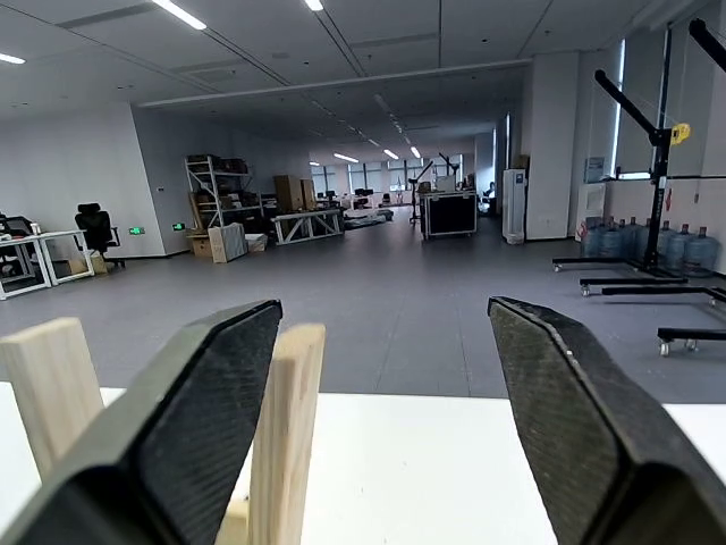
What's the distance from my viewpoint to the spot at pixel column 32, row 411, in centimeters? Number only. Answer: 18.3
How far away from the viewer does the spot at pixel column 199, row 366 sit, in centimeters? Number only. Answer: 6.2
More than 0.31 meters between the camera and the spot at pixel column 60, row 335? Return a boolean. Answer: false
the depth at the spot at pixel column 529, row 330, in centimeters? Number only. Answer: 7.6
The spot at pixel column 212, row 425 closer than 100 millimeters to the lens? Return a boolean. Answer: true
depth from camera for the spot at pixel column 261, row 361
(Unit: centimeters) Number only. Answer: 8.9
